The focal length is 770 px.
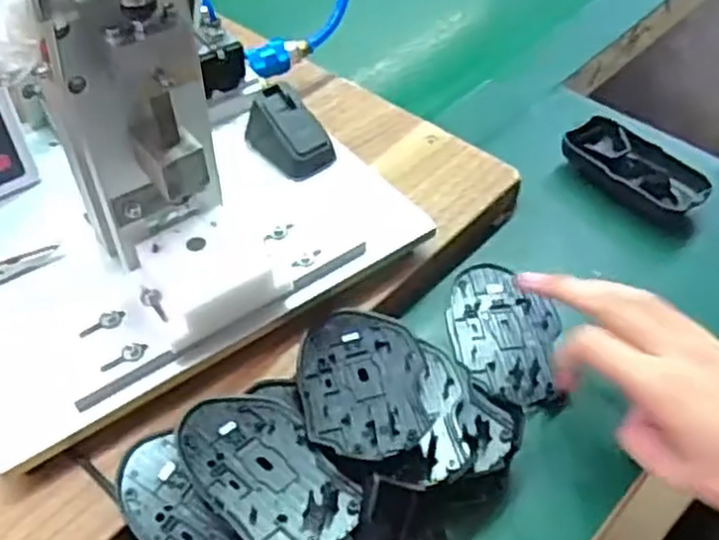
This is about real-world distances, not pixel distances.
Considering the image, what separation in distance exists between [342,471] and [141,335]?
0.139 meters

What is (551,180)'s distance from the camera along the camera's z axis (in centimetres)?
62.7

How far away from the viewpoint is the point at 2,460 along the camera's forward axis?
403 millimetres

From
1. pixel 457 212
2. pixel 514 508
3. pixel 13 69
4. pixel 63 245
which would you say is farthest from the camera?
pixel 457 212

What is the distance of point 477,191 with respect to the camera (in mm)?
579

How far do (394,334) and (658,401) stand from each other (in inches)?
6.07

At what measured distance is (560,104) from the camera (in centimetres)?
68.7

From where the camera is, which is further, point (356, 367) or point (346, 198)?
point (346, 198)

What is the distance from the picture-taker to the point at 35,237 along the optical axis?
0.512 meters

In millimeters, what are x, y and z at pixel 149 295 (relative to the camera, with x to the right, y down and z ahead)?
(-124, 15, 449)

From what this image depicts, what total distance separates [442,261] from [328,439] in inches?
6.89

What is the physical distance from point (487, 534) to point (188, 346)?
0.201m

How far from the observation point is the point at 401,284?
52.0 cm

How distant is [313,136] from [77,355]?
225 mm

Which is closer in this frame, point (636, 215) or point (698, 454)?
point (698, 454)

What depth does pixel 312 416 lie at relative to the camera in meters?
0.437

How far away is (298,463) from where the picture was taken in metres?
0.415

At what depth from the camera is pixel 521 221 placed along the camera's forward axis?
1.952ft

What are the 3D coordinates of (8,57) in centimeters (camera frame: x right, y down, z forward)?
(-15.7, -9.5, 34.1)

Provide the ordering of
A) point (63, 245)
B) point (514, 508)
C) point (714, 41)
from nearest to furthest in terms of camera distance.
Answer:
point (514, 508) < point (63, 245) < point (714, 41)

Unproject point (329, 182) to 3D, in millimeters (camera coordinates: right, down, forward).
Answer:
(-21, -61, 547)

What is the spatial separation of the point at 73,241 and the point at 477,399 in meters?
0.282
